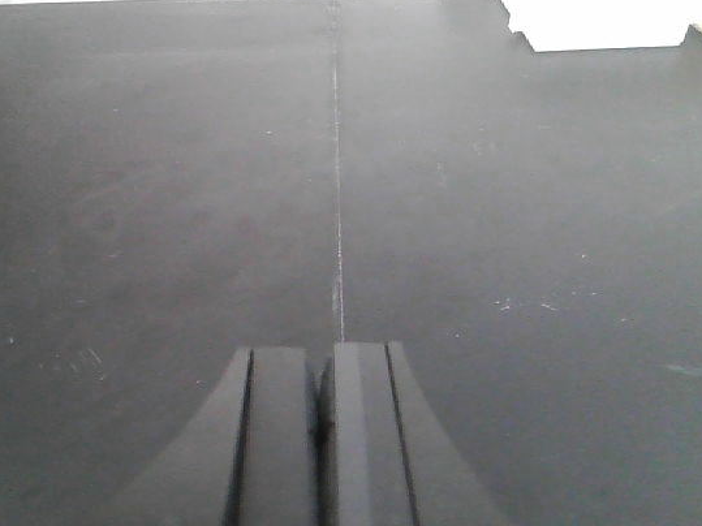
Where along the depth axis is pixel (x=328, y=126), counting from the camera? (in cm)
47.8 centimetres

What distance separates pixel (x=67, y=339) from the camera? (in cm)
31.2 centimetres

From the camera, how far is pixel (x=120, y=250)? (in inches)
14.4 inches

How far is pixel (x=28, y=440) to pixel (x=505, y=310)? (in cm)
22.5 centimetres

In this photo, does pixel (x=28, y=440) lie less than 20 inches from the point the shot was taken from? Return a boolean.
True

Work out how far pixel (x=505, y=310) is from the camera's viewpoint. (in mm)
325 millimetres

